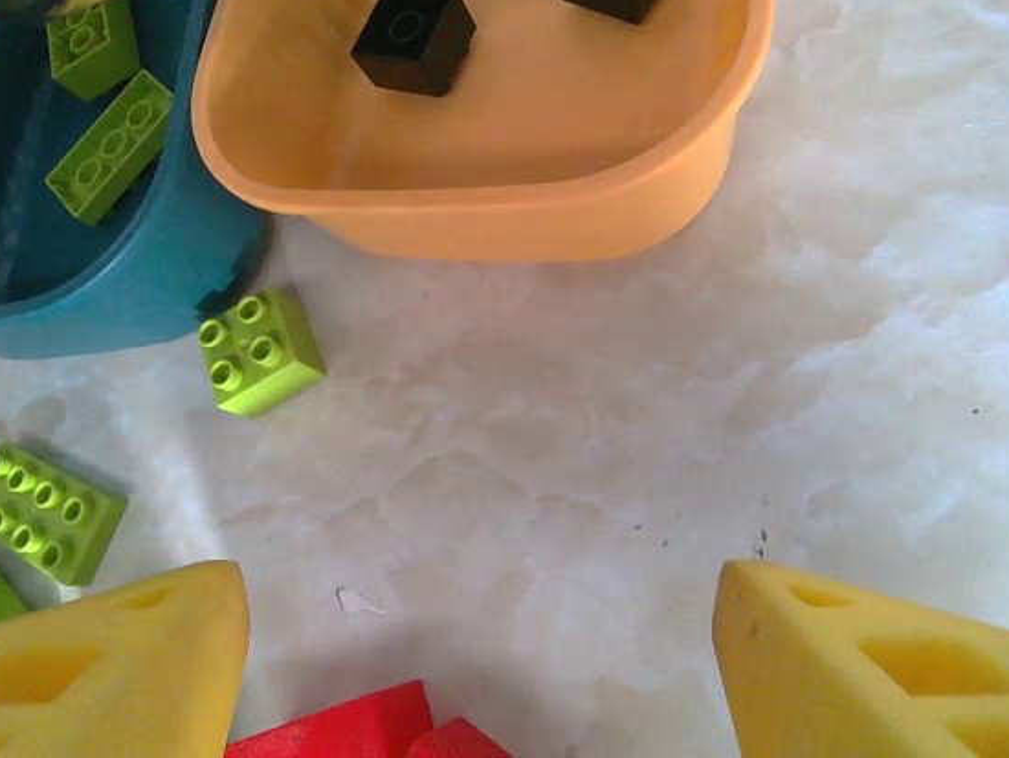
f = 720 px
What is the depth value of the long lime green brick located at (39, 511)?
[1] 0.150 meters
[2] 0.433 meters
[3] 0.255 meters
[3]
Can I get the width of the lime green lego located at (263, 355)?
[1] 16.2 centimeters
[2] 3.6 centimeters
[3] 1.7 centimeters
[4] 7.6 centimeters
[2]
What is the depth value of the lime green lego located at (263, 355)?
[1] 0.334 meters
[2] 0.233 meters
[2]
